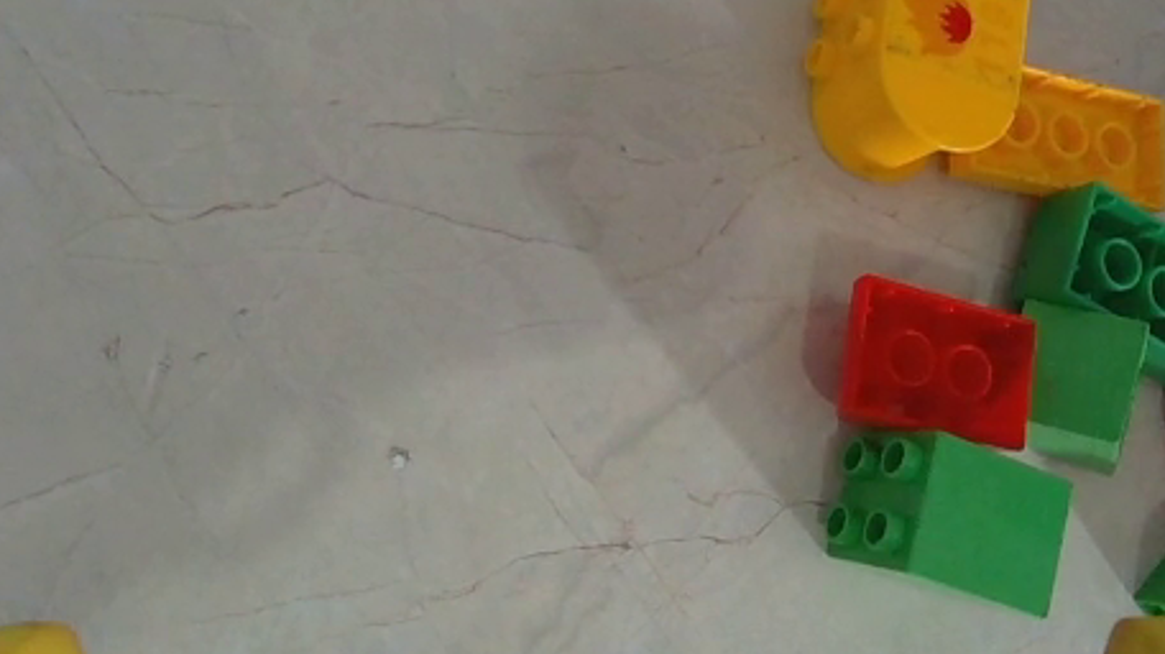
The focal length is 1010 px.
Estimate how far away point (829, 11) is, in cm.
24.9
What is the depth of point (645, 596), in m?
0.224
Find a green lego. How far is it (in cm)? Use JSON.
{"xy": [1099, 254], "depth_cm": 24.9}
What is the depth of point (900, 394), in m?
0.226
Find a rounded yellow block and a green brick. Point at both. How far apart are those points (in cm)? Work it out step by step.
Rounded yellow block: at (923, 19), depth ~ 23.1 cm
Green brick: at (936, 509), depth ~ 21.4 cm
Offset across the image ~ 11.0 cm
Depth offset = 23.1 - 21.4 = 1.7 cm
Total distance = sqrt(offset across the image**2 + depth offset**2) = sqrt(11.0**2 + 1.7**2) = 11.1 cm
